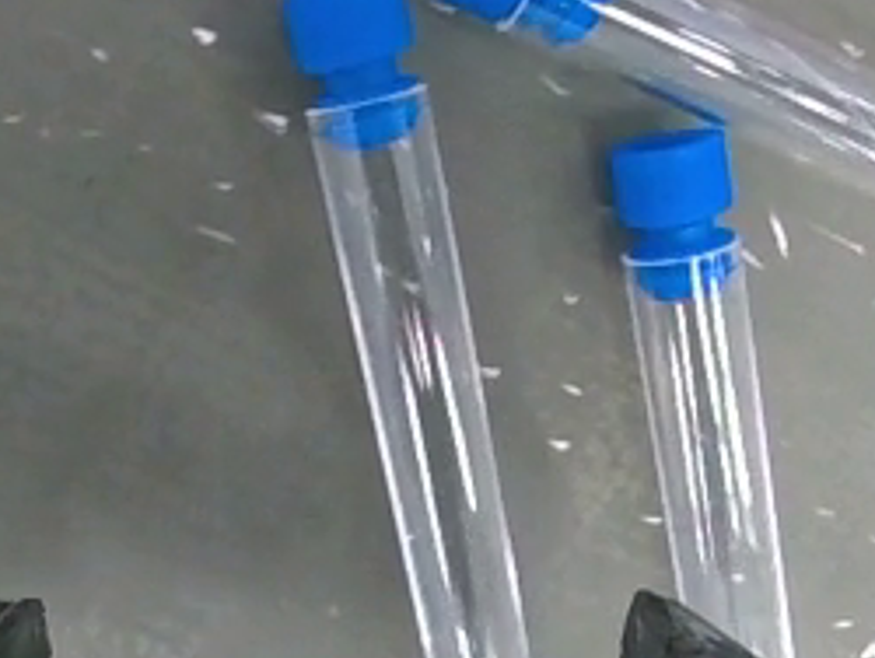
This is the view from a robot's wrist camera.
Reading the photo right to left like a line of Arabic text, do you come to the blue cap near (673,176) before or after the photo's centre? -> before
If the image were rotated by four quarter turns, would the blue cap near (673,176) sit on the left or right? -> right
